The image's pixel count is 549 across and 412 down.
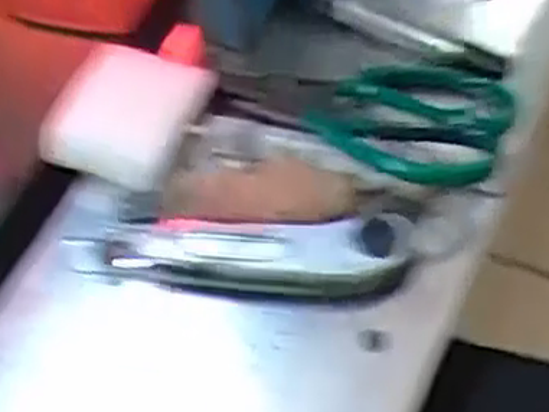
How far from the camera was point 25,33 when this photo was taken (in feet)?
1.984

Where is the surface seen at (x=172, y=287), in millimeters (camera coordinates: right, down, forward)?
(-49, 39, 472)

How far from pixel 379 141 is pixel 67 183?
0.161m

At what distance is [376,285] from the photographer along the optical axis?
1.513ft

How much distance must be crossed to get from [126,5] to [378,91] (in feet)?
0.663

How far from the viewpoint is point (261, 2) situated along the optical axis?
548mm

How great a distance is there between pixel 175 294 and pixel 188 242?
28mm

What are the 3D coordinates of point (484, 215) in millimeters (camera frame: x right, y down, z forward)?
(105, 5, 498)

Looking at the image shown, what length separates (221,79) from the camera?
50.8 centimetres

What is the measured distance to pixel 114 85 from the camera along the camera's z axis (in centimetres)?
52.3

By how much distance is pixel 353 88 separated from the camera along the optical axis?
1.709 ft

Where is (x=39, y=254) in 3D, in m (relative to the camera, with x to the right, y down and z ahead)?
(-0.117, 0.024, 0.486)

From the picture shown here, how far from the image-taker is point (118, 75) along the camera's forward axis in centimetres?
51.8

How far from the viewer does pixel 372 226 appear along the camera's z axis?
1.534 ft

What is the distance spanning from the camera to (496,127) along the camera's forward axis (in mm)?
490
